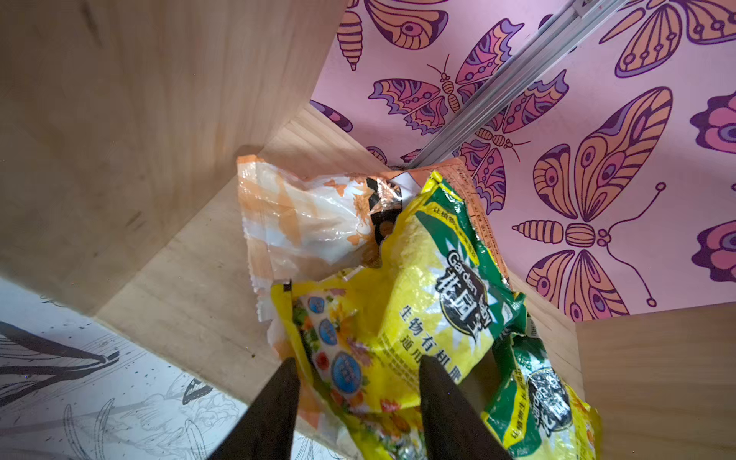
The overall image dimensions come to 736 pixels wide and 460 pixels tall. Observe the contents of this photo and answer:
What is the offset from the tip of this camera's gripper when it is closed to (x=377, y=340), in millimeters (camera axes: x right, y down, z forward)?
(6, -4, 18)

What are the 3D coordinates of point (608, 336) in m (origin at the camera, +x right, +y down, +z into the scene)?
(0.255, 0.107, 0.267)

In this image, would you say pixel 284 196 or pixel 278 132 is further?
pixel 278 132

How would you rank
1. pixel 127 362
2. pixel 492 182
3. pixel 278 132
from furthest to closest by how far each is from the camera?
pixel 492 182, pixel 127 362, pixel 278 132

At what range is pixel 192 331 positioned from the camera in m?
0.131

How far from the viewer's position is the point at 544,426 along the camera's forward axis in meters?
0.163

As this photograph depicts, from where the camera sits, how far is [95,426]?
0.240m

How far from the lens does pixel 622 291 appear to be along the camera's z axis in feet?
1.031

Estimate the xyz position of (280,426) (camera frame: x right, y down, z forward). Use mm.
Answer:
(-24, 55, 76)

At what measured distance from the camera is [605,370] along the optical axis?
10.05 inches

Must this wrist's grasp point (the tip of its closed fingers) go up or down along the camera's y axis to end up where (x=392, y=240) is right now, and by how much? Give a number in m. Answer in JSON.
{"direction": "up", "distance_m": 0.043}

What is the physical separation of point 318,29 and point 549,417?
0.265 m

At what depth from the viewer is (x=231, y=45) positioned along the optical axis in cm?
8.8

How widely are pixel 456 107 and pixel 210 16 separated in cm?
50.3

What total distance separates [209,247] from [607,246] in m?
0.439

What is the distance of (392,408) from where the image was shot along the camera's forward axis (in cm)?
10.6

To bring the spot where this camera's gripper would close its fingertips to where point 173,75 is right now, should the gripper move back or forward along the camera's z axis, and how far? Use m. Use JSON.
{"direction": "back", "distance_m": 0.021}

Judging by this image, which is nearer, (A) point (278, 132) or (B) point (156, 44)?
(B) point (156, 44)

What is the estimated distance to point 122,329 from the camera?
4.71 inches

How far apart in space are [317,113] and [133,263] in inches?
6.75

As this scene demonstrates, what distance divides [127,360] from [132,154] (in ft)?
0.972

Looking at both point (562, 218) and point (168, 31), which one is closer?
point (168, 31)

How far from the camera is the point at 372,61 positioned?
39.1 centimetres

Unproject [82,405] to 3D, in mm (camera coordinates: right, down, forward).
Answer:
(-261, 157, 242)

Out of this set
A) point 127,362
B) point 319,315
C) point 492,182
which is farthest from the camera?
point 492,182

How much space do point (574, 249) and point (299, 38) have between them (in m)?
0.415

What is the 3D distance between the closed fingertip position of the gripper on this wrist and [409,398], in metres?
0.030
